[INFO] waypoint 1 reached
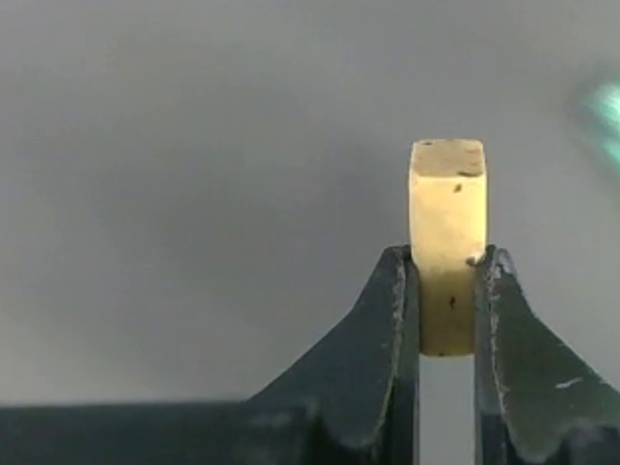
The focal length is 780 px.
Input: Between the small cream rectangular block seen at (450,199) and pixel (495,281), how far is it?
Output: 1.5 centimetres
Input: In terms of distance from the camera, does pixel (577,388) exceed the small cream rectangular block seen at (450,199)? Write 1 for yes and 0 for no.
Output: 0
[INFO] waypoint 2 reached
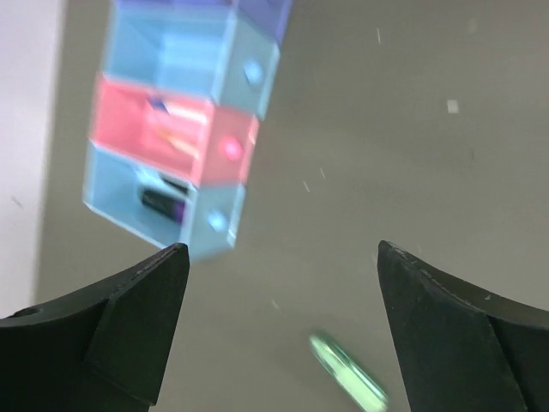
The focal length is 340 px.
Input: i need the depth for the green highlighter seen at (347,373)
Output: 31.0 centimetres
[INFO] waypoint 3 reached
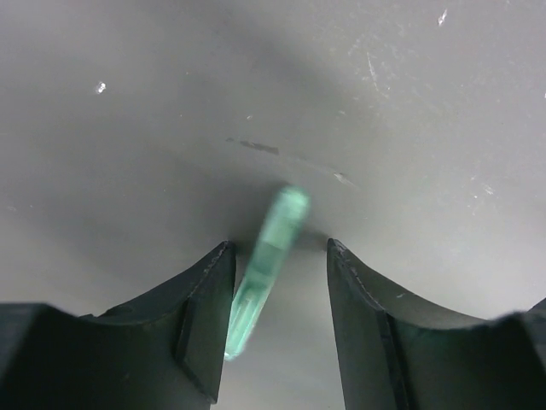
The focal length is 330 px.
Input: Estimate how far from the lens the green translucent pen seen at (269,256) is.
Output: 15.0 centimetres
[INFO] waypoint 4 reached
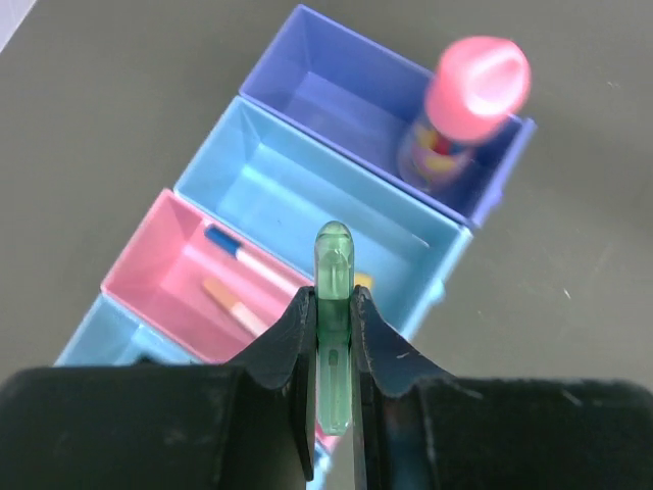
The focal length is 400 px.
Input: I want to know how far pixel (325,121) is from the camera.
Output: 31.8 centimetres
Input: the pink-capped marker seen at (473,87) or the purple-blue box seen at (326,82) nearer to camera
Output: the pink-capped marker
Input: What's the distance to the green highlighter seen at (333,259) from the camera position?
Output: 12.5 centimetres
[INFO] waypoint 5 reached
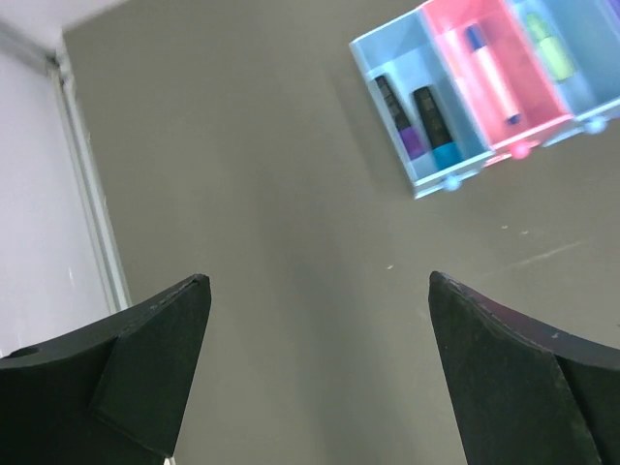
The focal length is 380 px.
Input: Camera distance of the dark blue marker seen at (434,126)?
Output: 40.9 centimetres
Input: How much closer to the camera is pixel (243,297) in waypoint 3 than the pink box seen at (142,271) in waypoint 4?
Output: 11.2 centimetres
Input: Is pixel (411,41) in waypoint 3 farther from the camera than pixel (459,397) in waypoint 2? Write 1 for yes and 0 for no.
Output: 1
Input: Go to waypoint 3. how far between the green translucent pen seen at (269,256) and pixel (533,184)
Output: 11.8 centimetres
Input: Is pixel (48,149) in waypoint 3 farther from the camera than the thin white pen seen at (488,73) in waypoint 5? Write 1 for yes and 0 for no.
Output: 0
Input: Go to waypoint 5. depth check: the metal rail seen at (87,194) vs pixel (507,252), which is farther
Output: the metal rail seen at (87,194)
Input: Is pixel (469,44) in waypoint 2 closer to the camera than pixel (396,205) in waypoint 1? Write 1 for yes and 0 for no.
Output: 0
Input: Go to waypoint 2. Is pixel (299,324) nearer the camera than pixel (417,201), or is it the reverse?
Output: pixel (417,201)
